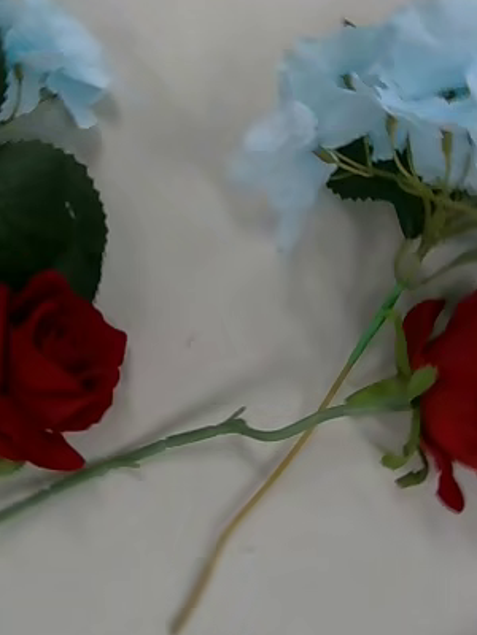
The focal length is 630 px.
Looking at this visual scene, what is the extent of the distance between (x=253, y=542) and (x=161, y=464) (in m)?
0.057

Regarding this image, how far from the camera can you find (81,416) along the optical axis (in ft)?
0.941

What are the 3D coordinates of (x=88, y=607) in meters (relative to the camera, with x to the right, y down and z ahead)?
(-0.074, 0.142, 0.321)

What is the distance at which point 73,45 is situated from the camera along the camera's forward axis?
0.290 m

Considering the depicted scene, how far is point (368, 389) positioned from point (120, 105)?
0.191 metres

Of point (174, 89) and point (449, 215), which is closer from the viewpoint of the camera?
point (449, 215)

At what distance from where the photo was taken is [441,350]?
0.804 feet

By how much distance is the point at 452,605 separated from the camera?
0.956 feet

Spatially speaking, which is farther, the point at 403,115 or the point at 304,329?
the point at 304,329

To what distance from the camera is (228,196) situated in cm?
30.9

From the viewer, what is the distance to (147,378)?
31.6cm

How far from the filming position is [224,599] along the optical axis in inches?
12.16

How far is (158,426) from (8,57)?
18.9 cm

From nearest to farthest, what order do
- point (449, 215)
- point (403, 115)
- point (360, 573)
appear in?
1. point (403, 115)
2. point (449, 215)
3. point (360, 573)

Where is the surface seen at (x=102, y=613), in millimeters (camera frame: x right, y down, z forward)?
(-67, 144, 319)

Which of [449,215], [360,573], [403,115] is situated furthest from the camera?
[360,573]

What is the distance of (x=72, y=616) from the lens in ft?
1.057

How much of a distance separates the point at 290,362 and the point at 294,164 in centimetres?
10.7

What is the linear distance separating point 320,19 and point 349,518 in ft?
0.795

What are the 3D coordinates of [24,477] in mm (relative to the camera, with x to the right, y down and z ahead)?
(-109, 81, 327)

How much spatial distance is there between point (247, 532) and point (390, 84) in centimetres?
21.2

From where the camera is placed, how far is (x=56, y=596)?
32.4 centimetres
